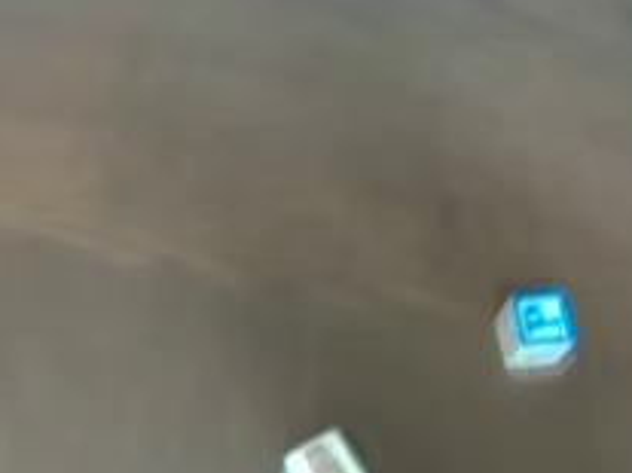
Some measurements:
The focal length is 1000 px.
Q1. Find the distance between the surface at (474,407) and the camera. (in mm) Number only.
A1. 528

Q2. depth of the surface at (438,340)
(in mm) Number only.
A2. 545

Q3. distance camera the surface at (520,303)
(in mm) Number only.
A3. 526

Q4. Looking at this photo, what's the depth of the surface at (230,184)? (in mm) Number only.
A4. 579

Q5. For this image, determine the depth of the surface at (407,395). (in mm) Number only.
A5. 527

